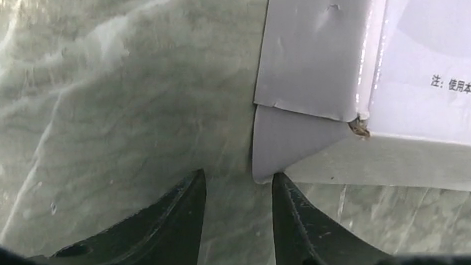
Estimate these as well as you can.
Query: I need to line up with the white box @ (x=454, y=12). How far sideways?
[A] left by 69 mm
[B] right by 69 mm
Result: B
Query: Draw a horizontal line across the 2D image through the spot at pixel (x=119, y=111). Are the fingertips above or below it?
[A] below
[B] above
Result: A
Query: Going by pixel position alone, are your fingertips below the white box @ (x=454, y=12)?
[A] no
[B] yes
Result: B
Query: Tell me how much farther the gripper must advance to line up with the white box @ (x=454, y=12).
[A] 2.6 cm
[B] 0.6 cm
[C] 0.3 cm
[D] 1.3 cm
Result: A
